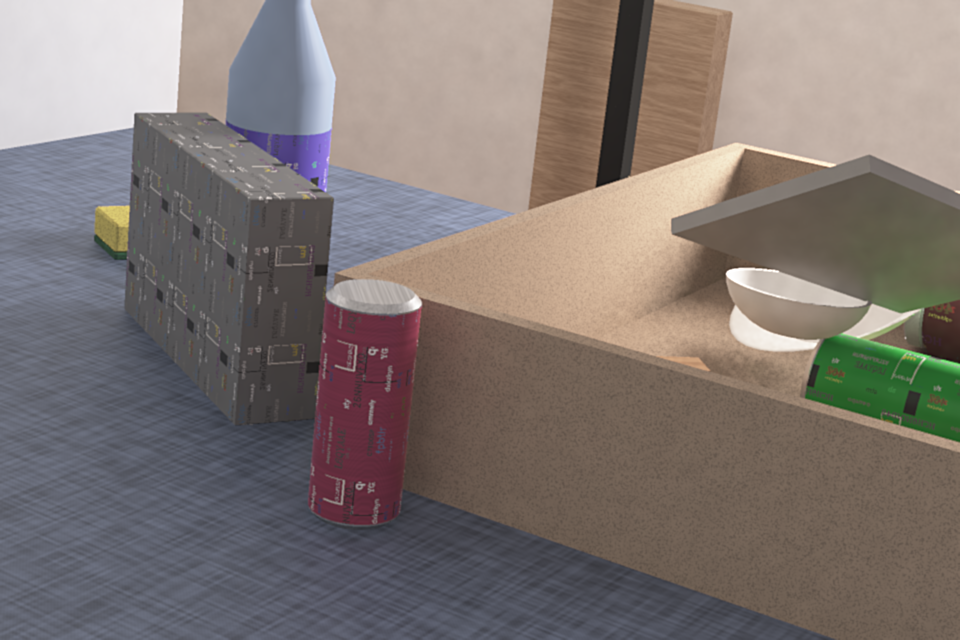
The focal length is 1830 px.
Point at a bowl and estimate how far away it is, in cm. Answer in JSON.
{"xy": [791, 311], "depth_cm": 120.0}
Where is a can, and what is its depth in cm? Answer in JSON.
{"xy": [363, 403], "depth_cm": 100.2}
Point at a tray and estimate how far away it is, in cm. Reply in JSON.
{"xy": [845, 233], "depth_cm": 111.1}
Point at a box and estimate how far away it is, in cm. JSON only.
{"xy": [228, 265], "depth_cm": 115.3}
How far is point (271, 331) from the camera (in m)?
1.15
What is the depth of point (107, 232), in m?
1.48
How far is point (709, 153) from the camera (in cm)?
152.9
